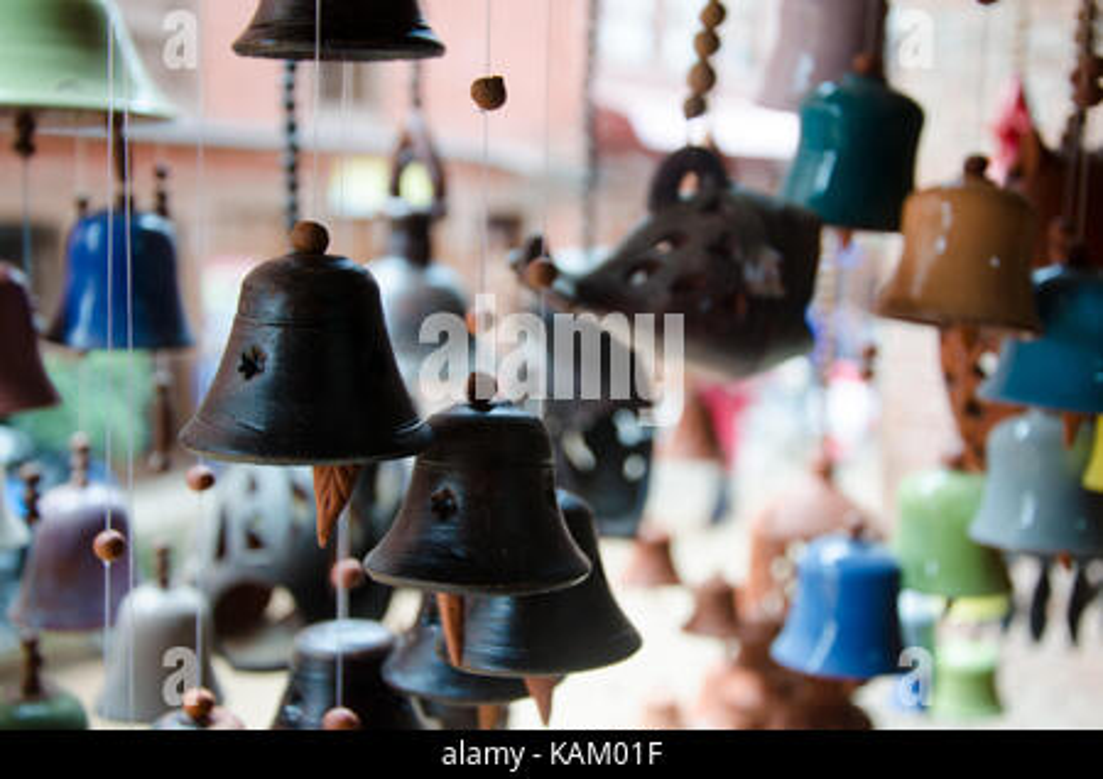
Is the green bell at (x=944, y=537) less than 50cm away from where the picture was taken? No
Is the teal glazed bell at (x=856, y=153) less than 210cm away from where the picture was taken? Yes
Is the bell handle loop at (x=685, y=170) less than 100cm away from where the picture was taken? Yes
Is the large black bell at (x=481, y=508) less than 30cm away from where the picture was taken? No
